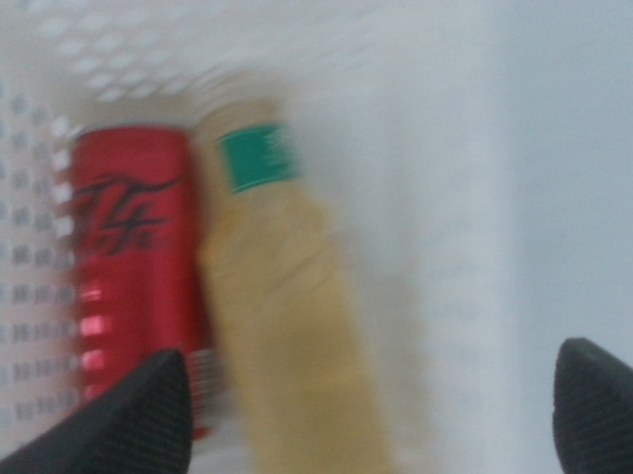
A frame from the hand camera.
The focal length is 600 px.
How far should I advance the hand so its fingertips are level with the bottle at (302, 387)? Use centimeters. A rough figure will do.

The bottle at (302, 387): 10 centimeters.

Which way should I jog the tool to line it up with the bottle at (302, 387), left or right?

I'd say left.

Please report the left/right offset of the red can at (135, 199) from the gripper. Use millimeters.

96 millimeters to the left.

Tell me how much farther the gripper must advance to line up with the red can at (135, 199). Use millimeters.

About 146 millimeters, forward only.

